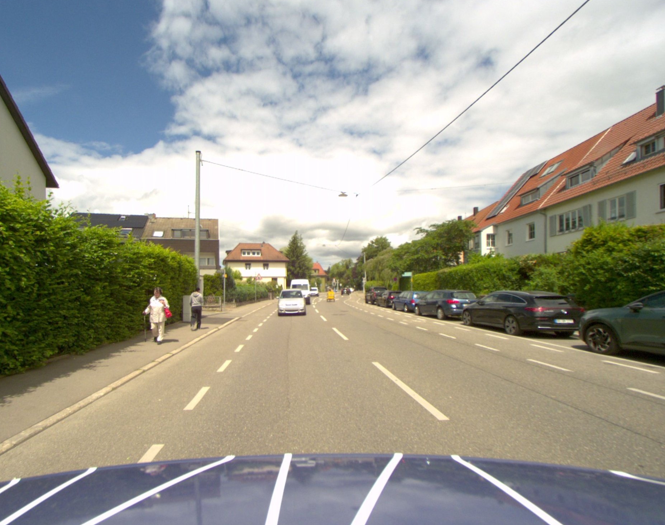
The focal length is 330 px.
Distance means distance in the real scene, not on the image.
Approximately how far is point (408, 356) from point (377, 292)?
2370cm

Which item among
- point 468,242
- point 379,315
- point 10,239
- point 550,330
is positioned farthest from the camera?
point 468,242

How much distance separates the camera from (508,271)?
68.3 feet

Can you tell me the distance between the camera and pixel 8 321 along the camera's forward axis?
4454 millimetres

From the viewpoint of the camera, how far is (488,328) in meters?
14.0

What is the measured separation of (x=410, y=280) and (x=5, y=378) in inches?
1276

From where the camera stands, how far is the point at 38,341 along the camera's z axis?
17.3 feet

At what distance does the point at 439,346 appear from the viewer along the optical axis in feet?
30.6

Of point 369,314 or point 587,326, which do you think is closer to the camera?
point 587,326

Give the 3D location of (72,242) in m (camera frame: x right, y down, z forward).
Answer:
(-6.19, -0.48, 7.02)

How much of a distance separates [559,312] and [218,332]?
11.3 metres

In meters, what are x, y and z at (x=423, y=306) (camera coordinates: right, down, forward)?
(4.77, 2.43, 18.46)

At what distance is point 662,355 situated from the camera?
7.12 m

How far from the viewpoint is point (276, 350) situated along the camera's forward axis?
28.3 feet

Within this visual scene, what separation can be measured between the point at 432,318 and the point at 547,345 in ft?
25.4

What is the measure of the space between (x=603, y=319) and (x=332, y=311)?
49.9 feet

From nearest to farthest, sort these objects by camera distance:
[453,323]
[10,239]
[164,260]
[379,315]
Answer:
[10,239] < [164,260] < [453,323] < [379,315]

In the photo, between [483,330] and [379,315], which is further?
[379,315]

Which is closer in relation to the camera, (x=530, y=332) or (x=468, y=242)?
(x=530, y=332)

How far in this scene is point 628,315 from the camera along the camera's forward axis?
795 cm

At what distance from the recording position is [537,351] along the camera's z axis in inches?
361

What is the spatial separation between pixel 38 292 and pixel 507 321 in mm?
12849

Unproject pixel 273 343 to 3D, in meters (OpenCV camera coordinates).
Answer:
(-1.87, 2.50, 9.67)
